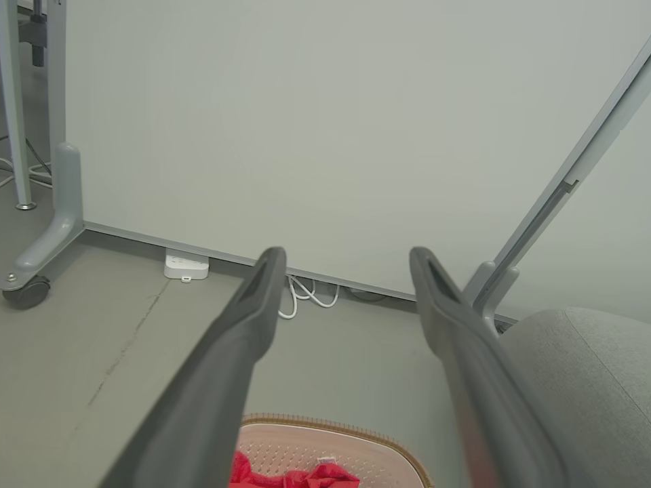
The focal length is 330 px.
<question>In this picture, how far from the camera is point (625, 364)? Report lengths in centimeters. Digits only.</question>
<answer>42.6</answer>
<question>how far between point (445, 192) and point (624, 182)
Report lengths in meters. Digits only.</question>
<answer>0.432</answer>
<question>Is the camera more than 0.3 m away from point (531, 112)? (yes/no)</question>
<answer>Yes</answer>
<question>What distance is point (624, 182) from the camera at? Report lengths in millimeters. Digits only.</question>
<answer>687</answer>
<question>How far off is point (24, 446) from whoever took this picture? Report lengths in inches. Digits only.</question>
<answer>18.4</answer>
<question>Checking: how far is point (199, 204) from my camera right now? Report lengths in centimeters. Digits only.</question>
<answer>71.6</answer>
